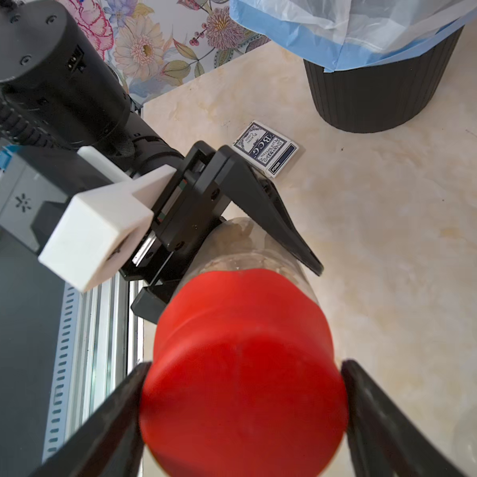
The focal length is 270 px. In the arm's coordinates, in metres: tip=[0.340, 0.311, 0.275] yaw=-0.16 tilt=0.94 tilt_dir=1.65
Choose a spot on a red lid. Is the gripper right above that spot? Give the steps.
Red lid: at (243, 410)
Spot straight below the gripper: (248, 380)
Error right in the image ~ 0.003 m
Error up in the image ~ -0.006 m
Image right, in the arm's axes = (cos(yaw), sin(yaw)) = (cos(-0.16), sin(-0.16)) = (0.987, -0.159)
Image up, in the arm's axes = (-sin(yaw), cos(yaw)) = (0.159, 0.987)
Move = error right * image right + error up * image up = 0.003 * (0.987, -0.159) + (-0.006) * (0.159, 0.987) = (0.002, -0.006) m
Goal = tip + move = (0.340, 0.311) + (0.002, -0.006) = (0.342, 0.305) m
Distance to move = sqrt(0.002**2 + (-0.006)**2) = 0.006 m
Lined up (within 0.02 m)? 0.006 < 0.02, so yes
